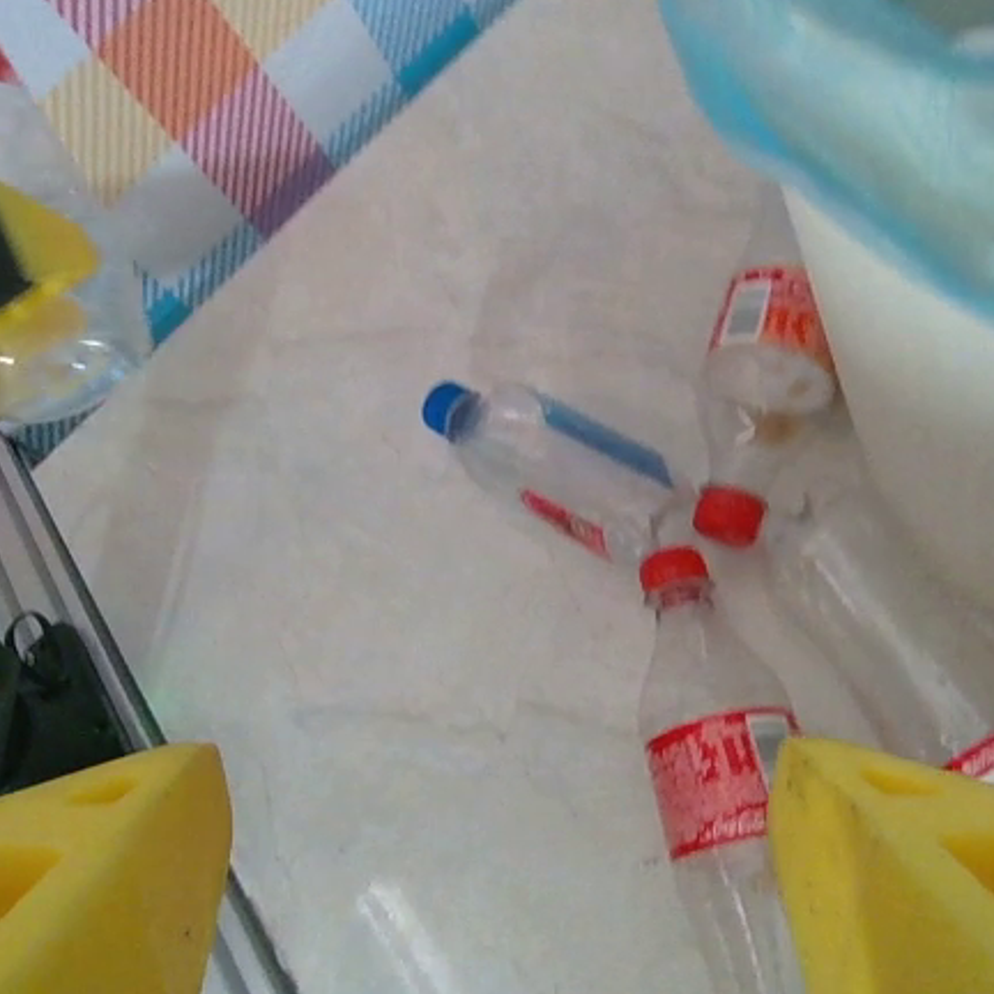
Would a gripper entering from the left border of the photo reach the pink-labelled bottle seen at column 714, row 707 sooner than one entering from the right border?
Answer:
No
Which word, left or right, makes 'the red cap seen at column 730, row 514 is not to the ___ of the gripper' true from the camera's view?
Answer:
Left
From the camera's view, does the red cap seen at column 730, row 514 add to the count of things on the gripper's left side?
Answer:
No
